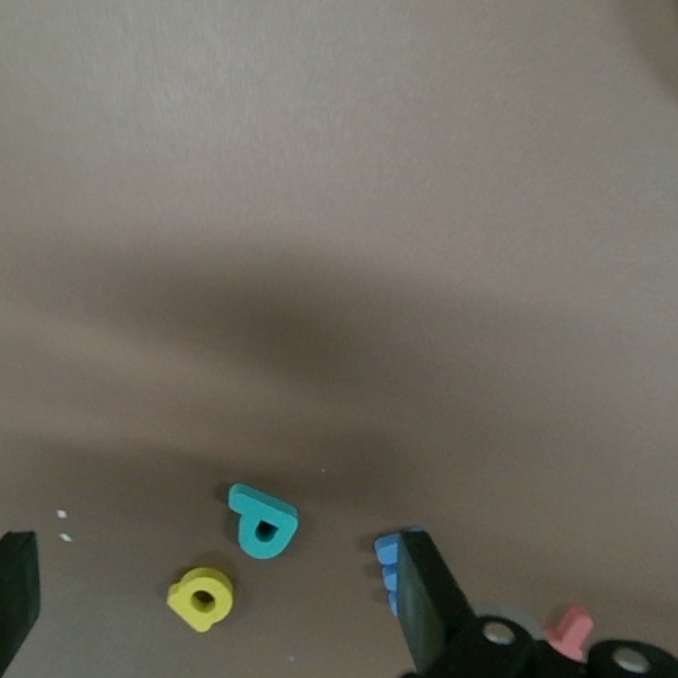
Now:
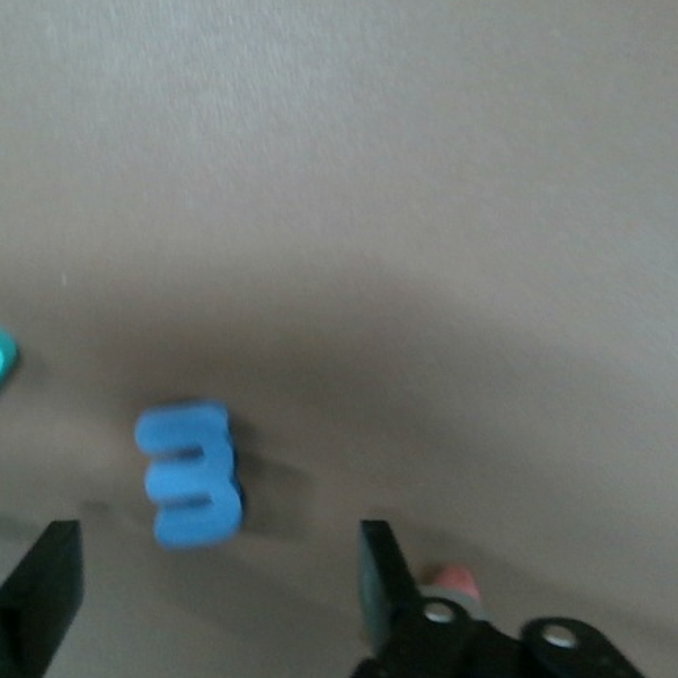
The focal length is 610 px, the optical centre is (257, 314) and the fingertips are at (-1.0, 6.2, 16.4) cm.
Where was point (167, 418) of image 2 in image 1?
[394, 540]
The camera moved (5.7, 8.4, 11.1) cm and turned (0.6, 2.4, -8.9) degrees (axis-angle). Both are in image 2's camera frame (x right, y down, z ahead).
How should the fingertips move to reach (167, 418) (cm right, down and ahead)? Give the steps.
Match in image 1: (394, 540)
Lens distortion: small
Without the rotation = (394, 540) rotated by (-0.6, -2.4, 8.9) degrees = (331, 562)
Disparity in x = 331 - 167 = 164 px
Pixels from centre = 331 - 257 = 74 px
Depth = (focal length * move right - pixels from centre * move ahead) / disparity = (610 * 5.7 - 74 * 11.1) / 164 = (3477 - 821.4) / 164 = 2655.6 / 164 = 16.2 cm
Right of the camera = (x - centre x) * depth / focal length = (167 - 257) * 16.2 / 610 = -2.4 cm
Down from the camera = (y - centre y) * depth / focal length = (418 - 314) * 16.2 / 610 = 2.8 cm
Offset = (right, down, depth) - fingertips = (-2.4, 2.8, 16.2) - (-1.0, 6.2, 16.4) = (-1.4, -3.4, -0.2) cm
Is that point where the fingertips would close? no
